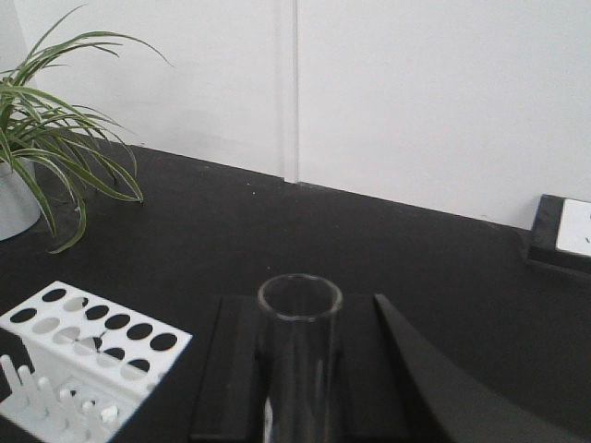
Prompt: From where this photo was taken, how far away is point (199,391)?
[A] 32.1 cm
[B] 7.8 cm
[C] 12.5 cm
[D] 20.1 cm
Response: B

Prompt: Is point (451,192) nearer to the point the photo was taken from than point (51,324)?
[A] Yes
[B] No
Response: B

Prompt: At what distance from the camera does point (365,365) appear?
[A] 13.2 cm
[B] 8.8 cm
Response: B

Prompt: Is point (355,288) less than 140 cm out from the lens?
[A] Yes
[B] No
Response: A

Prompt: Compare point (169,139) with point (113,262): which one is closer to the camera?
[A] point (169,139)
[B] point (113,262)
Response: B

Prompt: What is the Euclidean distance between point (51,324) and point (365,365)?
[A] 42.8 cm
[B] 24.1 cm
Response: A

